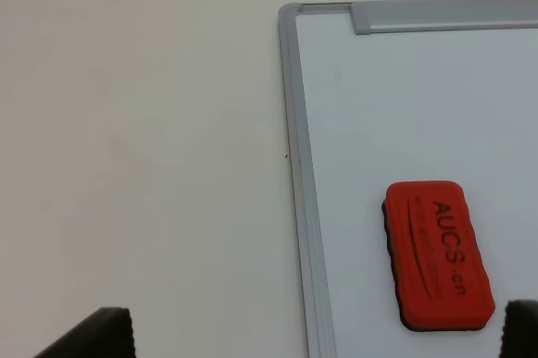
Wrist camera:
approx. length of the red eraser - 4.2 in.
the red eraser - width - 2.3 in.
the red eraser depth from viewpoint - 13.8 in.
